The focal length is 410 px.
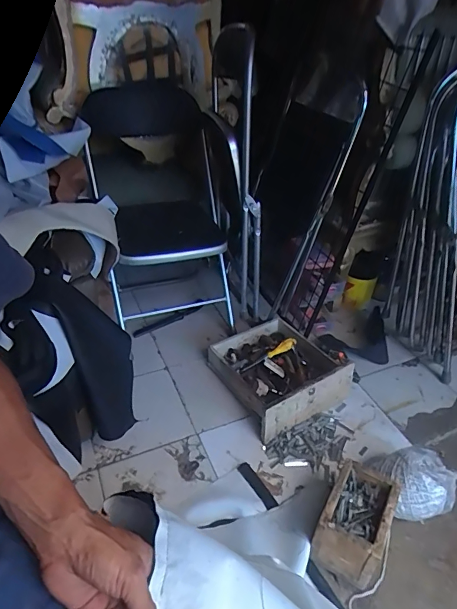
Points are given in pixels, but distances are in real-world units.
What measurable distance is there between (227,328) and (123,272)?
573 millimetres

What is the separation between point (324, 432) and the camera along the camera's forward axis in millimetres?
1263

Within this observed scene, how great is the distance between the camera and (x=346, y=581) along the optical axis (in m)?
0.944

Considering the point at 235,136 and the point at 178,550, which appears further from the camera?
the point at 235,136

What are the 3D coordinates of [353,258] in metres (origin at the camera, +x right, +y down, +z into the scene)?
(0.462, -0.171, 1.535)

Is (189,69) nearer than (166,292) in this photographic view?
Yes

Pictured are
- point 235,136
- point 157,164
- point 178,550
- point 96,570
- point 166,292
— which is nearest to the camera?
point 96,570

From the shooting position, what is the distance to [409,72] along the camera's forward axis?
105.9 cm

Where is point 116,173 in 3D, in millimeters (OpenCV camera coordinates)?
(-415, -485, 1533)

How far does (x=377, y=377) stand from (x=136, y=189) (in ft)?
3.651

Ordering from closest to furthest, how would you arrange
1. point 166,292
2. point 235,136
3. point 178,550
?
point 178,550 < point 235,136 < point 166,292

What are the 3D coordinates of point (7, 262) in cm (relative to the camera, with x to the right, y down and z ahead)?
(-18.4, -3.5, 34.4)

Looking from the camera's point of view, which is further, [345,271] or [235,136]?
[345,271]

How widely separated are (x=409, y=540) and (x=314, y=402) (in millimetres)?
414

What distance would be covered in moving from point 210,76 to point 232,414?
113.0cm

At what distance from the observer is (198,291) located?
68.92 inches

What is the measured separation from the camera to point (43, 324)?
896mm

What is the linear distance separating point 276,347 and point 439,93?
94.5 centimetres

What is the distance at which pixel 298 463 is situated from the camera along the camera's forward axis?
1178 millimetres

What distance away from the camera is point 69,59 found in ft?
4.127

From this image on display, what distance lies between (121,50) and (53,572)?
1.403 metres

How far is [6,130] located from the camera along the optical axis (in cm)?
101.4

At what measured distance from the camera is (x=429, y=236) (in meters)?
1.321
